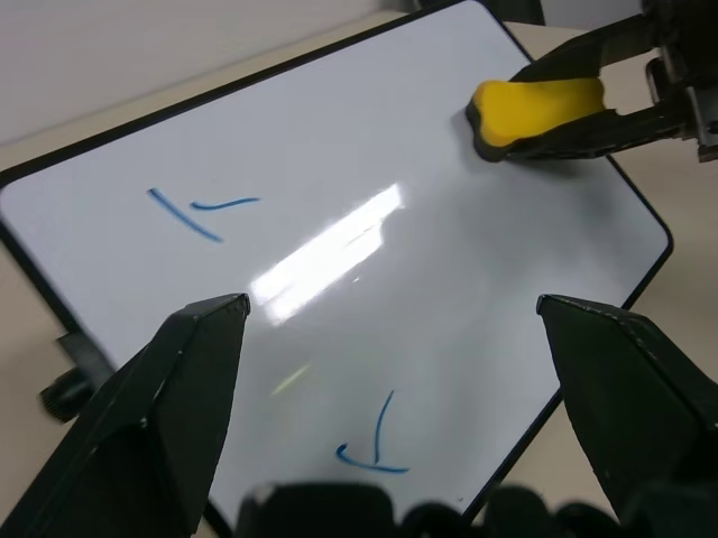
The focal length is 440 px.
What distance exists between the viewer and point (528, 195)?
23.3cm

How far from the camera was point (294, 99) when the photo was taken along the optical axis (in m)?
0.20

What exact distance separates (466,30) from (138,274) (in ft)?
0.74

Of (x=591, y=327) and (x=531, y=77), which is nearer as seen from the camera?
(x=591, y=327)

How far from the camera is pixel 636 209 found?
0.26 meters

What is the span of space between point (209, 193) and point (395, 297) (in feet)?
0.28

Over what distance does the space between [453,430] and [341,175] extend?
118mm

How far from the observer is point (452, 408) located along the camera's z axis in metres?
0.18

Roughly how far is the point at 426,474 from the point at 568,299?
0.10m

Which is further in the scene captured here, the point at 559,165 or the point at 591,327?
the point at 559,165

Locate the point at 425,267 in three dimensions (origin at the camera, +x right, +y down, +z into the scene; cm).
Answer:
(2.9, -0.2, 19.6)

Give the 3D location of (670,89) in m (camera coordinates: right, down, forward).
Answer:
(0.132, -0.078, 0.185)

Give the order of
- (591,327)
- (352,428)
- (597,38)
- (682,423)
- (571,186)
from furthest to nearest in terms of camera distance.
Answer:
(571,186)
(597,38)
(352,428)
(591,327)
(682,423)

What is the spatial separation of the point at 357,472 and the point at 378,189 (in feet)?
0.39

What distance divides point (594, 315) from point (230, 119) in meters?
0.16

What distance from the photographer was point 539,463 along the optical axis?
0.18 meters

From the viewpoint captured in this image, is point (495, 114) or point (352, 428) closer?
point (352, 428)

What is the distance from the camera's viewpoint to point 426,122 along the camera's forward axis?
22.4cm

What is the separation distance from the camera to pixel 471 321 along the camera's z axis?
195 millimetres

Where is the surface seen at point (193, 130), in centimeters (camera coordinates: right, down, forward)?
(-6.7, -5.7, 17.7)

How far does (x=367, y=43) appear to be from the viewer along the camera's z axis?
0.23 m

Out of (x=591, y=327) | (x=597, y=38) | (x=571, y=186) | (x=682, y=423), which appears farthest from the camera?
(x=571, y=186)

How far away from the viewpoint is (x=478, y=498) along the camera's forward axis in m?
0.17
